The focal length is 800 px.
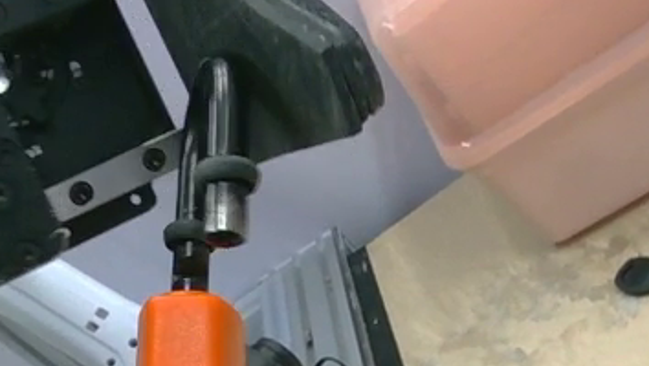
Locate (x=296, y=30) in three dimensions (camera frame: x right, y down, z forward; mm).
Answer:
(-5, -24, 129)

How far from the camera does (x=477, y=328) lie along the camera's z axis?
1.878 feet

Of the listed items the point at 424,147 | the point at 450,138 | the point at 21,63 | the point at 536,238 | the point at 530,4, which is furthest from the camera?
the point at 424,147

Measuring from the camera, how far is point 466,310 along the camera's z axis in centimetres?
59.2

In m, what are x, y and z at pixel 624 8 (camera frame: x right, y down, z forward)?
(0.162, -0.095, 0.477)

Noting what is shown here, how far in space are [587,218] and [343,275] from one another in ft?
0.76

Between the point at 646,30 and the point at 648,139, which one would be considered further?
the point at 648,139

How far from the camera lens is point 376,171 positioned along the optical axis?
29.82 inches

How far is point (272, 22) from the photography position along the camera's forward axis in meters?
0.13

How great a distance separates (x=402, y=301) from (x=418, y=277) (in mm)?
25

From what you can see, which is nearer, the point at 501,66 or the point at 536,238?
the point at 501,66

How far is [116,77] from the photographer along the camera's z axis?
198 mm

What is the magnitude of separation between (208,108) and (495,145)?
1.226ft

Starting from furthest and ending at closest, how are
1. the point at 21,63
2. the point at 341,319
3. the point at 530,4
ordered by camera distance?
the point at 341,319, the point at 530,4, the point at 21,63

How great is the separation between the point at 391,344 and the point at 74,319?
0.839 feet

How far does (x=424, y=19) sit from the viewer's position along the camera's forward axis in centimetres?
48.1

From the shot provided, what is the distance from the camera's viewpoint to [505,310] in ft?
1.87

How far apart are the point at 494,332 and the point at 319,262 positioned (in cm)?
24.0

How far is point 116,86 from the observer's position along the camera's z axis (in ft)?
0.65

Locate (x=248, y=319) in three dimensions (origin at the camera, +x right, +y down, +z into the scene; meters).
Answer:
(-0.075, 0.134, 0.770)

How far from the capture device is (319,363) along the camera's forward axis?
649 mm

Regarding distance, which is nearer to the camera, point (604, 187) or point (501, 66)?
point (501, 66)
